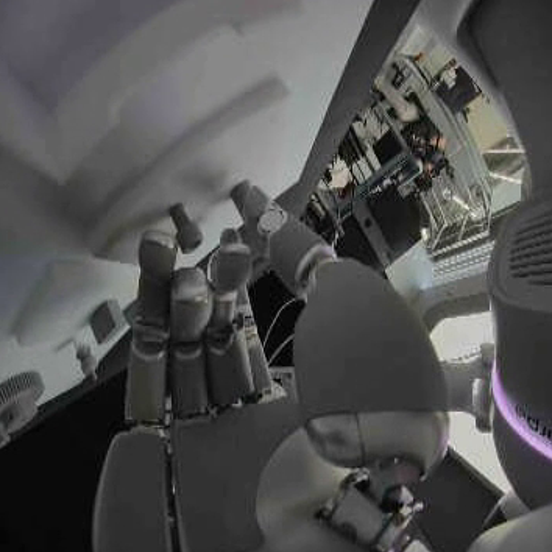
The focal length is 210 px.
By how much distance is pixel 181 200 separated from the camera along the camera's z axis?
10.2 centimetres

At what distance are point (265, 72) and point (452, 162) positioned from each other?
3.00m

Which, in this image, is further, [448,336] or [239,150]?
[448,336]

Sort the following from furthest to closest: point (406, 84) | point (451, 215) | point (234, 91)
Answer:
point (451, 215), point (406, 84), point (234, 91)

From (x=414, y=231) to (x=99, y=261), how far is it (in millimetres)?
1234

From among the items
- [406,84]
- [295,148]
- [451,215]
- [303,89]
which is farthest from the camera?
[451,215]

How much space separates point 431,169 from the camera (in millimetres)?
1801

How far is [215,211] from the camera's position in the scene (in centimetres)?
14.9

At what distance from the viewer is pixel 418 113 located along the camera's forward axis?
5.069 feet

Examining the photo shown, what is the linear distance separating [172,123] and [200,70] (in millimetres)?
19

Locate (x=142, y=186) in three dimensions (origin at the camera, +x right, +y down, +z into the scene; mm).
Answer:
(-55, -30, 74)

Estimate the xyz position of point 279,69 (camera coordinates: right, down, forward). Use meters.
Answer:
(0.002, -0.074, 0.077)

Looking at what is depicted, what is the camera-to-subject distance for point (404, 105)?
1.44 metres

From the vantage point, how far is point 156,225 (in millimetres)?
101

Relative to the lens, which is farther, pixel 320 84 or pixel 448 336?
pixel 448 336

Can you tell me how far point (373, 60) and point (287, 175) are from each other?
0.397 ft

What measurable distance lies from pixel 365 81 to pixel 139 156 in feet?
0.59

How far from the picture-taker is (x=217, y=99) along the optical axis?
69 mm

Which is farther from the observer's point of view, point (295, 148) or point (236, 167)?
point (295, 148)

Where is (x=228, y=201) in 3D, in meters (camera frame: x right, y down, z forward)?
(-0.035, -0.044, 0.151)

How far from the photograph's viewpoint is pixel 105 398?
62.9cm

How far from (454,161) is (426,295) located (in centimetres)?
158.8

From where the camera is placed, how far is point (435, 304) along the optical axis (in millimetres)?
2517
